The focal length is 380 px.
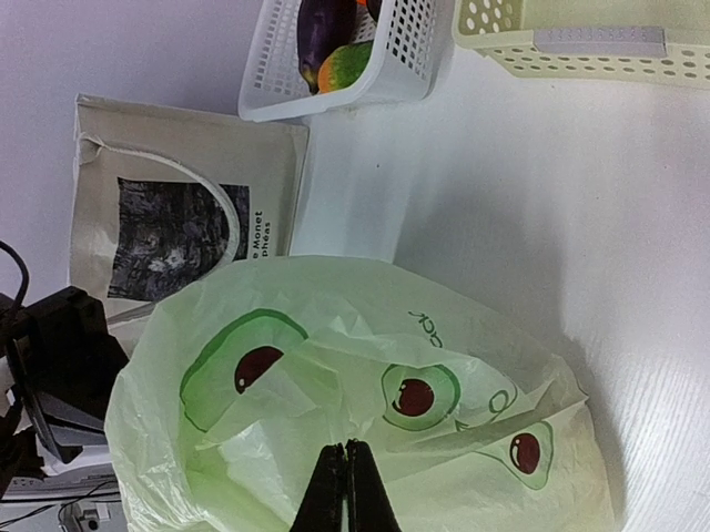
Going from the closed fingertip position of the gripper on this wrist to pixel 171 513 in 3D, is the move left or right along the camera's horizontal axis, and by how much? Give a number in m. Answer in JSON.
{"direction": "left", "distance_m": 0.059}

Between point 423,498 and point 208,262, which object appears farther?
point 208,262

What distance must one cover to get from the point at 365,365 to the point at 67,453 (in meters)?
0.200

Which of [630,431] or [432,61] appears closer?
[630,431]

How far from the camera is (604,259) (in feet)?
0.730

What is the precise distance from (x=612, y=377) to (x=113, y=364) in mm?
323

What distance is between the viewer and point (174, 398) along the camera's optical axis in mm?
124

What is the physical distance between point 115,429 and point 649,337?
0.973 feet

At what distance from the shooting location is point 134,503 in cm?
10.3

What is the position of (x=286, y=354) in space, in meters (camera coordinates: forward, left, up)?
(0.144, 0.023, -0.034)

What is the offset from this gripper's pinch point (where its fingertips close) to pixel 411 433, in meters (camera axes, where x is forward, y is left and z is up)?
(0.058, -0.028, -0.019)

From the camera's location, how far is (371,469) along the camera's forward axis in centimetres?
7.8

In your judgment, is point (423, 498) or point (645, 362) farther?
point (645, 362)

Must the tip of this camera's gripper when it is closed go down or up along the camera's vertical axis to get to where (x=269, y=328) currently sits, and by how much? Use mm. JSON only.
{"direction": "up", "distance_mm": 27}

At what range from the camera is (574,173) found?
0.788ft

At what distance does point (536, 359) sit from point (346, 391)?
14.5 centimetres

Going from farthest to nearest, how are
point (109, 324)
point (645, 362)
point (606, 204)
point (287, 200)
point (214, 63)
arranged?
1. point (214, 63)
2. point (287, 200)
3. point (109, 324)
4. point (606, 204)
5. point (645, 362)

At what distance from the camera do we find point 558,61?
0.213 meters

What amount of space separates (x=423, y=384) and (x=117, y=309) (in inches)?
14.68

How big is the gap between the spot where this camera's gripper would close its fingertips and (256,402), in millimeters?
44

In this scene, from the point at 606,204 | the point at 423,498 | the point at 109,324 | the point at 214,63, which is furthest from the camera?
the point at 214,63

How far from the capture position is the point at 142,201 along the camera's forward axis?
14.35 inches

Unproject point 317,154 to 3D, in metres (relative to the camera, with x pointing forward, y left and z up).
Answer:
(0.487, 0.038, 0.147)

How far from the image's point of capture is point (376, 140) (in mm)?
403

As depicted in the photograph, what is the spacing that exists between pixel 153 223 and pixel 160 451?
311 millimetres

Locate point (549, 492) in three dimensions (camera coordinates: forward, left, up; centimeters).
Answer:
(15.3, -10.4, -11.6)

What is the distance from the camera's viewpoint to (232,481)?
11.2 centimetres
